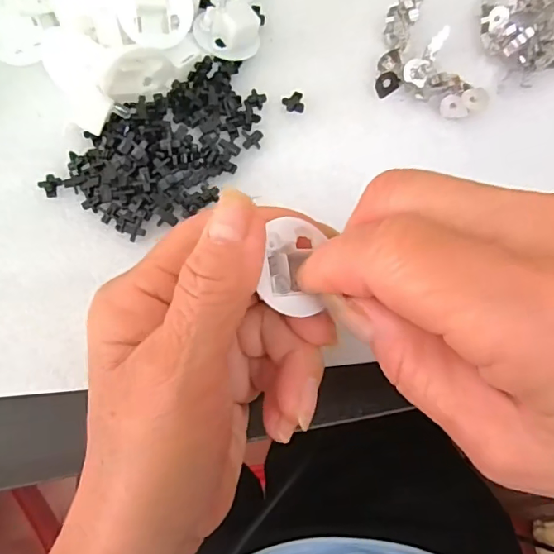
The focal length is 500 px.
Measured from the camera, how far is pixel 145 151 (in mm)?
227

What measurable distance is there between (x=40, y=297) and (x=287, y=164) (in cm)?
12.8

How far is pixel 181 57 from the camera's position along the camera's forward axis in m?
0.23

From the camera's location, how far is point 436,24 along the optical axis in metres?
0.26

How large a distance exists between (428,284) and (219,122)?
15.8 centimetres

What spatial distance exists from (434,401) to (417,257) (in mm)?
42

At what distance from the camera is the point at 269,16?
0.861 feet

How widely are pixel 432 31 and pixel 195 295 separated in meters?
0.20

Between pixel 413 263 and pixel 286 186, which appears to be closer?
pixel 413 263

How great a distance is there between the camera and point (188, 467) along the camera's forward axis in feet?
0.45

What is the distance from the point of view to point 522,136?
24.7 cm

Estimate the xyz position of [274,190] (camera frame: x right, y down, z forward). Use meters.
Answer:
(-0.001, -0.040, 0.234)

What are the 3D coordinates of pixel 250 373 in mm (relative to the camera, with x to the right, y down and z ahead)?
(-11, 37, 188)

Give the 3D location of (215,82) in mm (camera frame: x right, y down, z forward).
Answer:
(-30, -93, 243)

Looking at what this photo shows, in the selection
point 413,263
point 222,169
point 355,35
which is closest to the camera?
point 413,263

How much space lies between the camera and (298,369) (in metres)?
0.17

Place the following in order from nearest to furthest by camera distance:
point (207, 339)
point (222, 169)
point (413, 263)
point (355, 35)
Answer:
point (413, 263) < point (207, 339) < point (222, 169) < point (355, 35)

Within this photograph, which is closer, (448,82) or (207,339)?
(207,339)

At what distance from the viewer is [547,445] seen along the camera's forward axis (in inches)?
4.51

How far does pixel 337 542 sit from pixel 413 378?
0.25 m

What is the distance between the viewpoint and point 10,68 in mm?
250

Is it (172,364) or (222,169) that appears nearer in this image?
(172,364)

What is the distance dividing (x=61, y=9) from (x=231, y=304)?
17.8 centimetres
